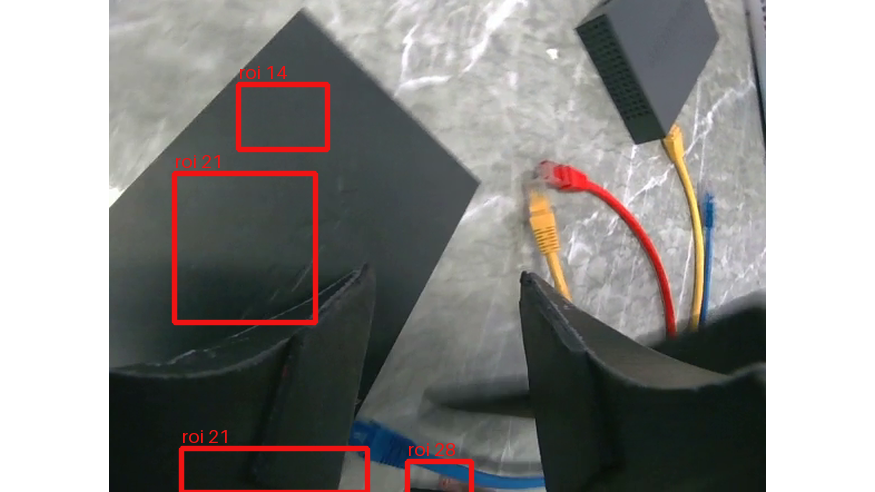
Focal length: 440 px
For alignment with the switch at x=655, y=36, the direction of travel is right.
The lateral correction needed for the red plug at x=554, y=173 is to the right.
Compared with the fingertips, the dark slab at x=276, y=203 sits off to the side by 6 centimetres to the left.
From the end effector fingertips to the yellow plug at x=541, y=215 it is 11 centimetres.
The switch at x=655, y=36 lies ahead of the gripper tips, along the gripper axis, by 23 centimetres.
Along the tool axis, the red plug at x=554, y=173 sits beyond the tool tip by 11 centimetres.
